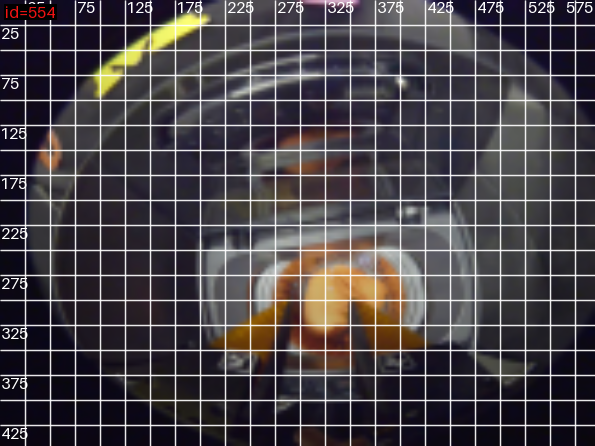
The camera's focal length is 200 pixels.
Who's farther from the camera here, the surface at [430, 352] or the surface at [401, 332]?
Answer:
The surface at [401, 332]
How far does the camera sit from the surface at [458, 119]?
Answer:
Approx. 4.0 inches
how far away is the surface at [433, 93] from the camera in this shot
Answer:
Approx. 3.4 inches
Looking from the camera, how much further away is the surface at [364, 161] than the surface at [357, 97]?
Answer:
Approx. 2.3 inches
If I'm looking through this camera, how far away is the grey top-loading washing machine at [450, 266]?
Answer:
Approx. 6.9 inches
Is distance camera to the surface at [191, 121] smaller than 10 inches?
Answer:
Yes
